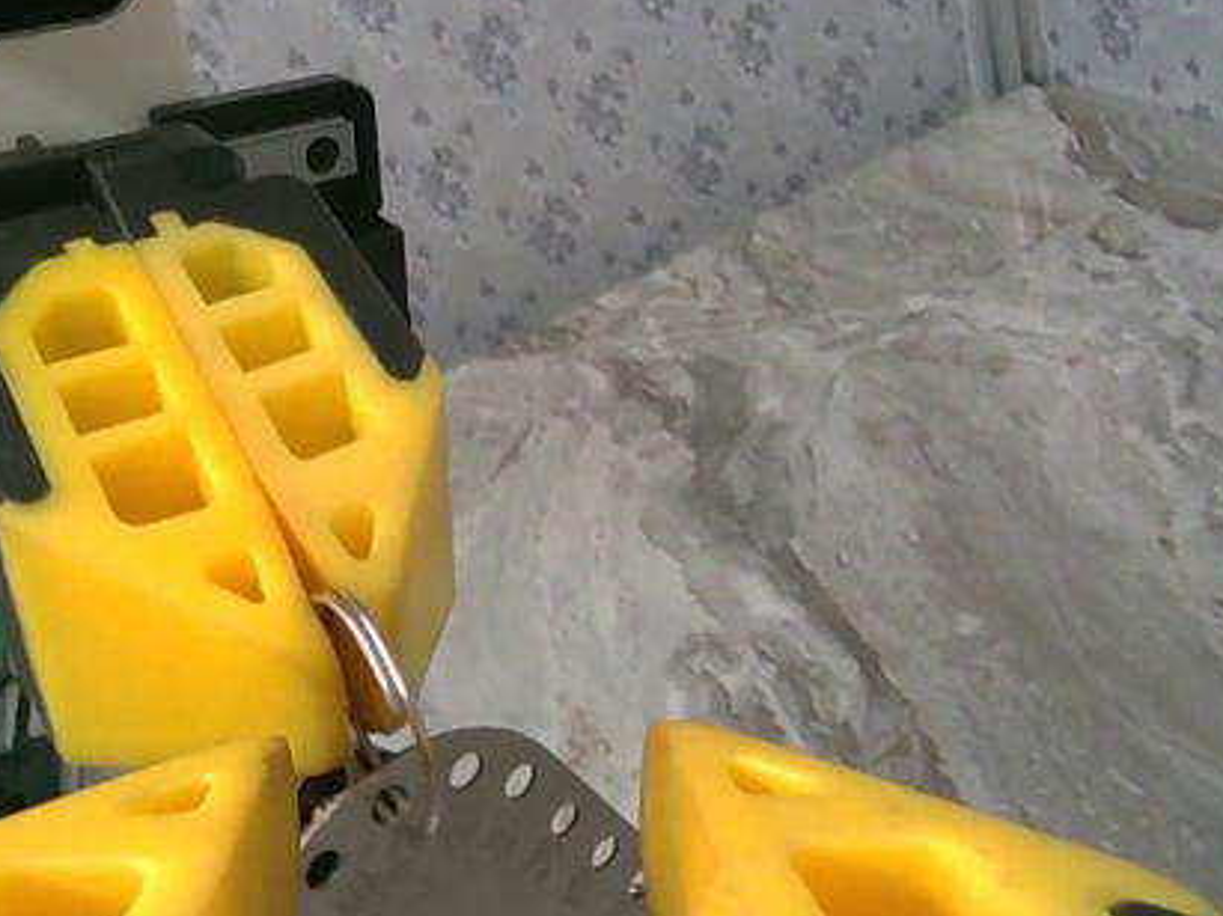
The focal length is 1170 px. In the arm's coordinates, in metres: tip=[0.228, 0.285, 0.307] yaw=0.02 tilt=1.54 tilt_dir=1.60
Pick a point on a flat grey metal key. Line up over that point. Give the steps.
Flat grey metal key: pixel (498, 911)
Where the gripper would land: below the image
Gap right in the image ~ -0.006 m
Gap up in the image ~ 0.008 m
Image right, in the arm's axes = (cos(yaw), sin(yaw)) = (cos(0.02), sin(0.02)) = (1.000, 0.020)
Image up, in the arm's axes = (-sin(yaw), cos(yaw)) = (-0.020, 1.000)
Move = gap right * image right + gap up * image up = -0.006 * (1.000, 0.020) + 0.008 * (-0.020, 1.000) = (-0.006, 0.008) m
Goal = tip + move = (0.228, 0.285) + (-0.006, 0.008) = (0.222, 0.293) m
Distance to move = sqrt((-0.006)**2 + 0.008**2) = 0.010 m
Lined up before moving (within 0.02 m)? 0.010 < 0.02, so yes
